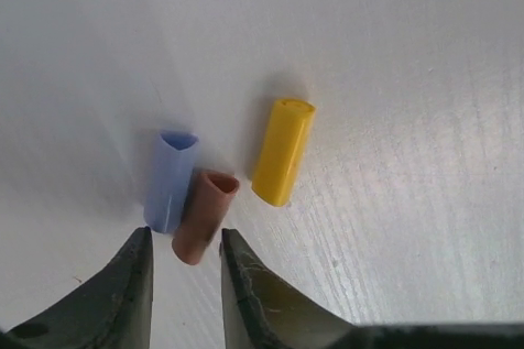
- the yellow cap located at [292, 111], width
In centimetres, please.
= 1.2
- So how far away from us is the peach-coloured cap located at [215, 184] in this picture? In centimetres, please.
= 14.7
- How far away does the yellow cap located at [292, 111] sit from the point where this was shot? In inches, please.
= 5.2
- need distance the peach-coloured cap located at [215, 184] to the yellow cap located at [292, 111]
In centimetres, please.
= 3.3
